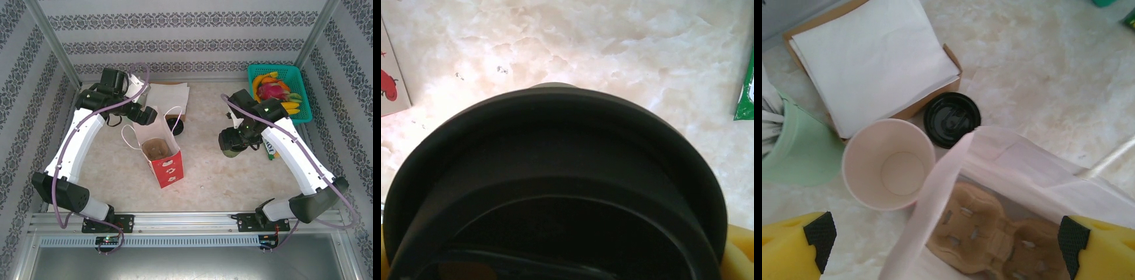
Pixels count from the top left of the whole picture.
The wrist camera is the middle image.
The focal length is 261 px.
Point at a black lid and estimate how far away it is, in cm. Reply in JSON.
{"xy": [553, 165], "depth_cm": 5.3}
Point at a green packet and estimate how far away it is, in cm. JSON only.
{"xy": [751, 72], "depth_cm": 28.3}
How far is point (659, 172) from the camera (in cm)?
6.4
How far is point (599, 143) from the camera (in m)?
0.062
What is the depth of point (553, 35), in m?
0.298
